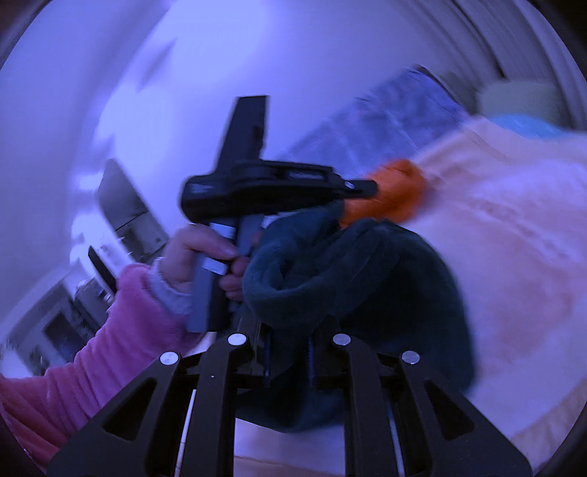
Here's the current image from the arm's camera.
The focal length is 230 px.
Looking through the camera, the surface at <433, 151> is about 23.4 inches away.
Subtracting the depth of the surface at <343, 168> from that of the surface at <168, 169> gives 24.3 inches.
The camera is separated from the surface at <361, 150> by 42.0 inches.
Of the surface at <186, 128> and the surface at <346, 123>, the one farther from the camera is the surface at <186, 128>.
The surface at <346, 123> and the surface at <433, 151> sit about 25.3 inches from each other.
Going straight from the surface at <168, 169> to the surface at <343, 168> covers 60.0 inches.
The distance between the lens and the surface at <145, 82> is 55.5 inches.
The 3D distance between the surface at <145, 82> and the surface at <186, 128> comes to 31.7 inches.
